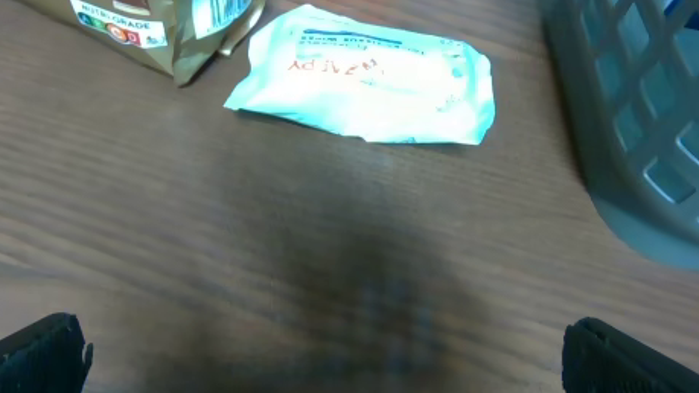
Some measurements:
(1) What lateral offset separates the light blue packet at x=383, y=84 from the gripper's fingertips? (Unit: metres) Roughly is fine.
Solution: For the light blue packet at x=383, y=84: 0.03 m right.
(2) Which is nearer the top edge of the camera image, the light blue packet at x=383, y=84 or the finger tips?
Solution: The light blue packet at x=383, y=84 is closer to the top edge than the finger tips.
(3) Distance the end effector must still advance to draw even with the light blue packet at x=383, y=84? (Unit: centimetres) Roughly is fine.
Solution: Approx. 16 cm.
